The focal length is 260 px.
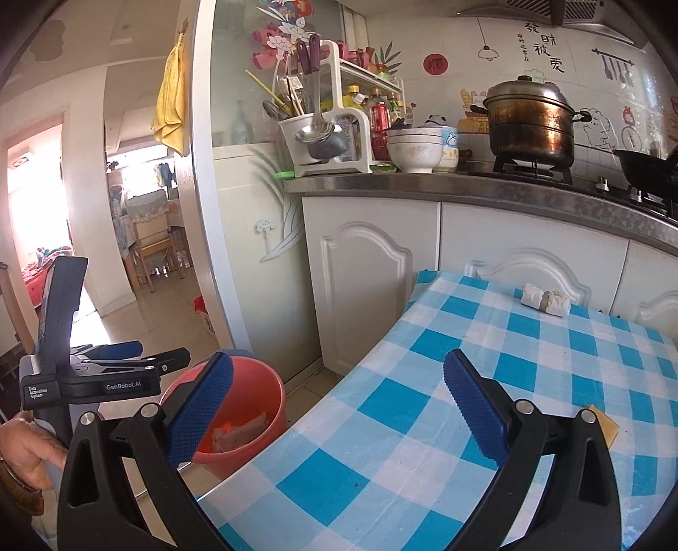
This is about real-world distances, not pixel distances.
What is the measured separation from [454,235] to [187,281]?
2384 mm

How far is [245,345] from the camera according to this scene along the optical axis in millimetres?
740

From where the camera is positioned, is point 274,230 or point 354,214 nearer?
point 354,214

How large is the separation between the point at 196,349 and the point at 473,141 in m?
1.66

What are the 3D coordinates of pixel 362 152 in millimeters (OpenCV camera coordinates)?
(50, -287, 535)

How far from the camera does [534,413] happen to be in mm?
57

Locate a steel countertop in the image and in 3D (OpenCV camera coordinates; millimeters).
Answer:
(423,184), at (161, -187, 465)

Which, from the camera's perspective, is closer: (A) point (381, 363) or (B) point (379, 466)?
(B) point (379, 466)

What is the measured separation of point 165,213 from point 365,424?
2.52 metres

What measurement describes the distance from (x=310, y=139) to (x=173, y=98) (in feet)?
1.41

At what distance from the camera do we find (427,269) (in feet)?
1.82

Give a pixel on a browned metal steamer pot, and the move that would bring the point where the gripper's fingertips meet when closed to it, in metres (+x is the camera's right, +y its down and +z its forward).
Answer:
(529, 123), offset (0.428, -0.393, 0.265)

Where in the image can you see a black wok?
[648, 168]

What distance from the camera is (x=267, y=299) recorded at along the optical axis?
81.6cm

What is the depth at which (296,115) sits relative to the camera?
52.1cm

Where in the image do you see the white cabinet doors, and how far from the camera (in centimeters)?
[364, 292], 69.9 centimeters

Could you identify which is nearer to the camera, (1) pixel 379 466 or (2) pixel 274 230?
(1) pixel 379 466

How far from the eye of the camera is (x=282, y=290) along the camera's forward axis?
0.86 meters

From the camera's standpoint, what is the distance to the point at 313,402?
3.021 feet

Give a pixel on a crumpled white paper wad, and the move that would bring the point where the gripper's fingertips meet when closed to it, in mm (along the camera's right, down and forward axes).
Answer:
[544,300], offset (337, -3, 207)

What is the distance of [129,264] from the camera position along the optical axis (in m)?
1.93

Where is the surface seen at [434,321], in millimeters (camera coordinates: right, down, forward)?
(138, 61, 362)

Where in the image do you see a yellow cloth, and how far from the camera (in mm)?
(171, 106), 474 mm
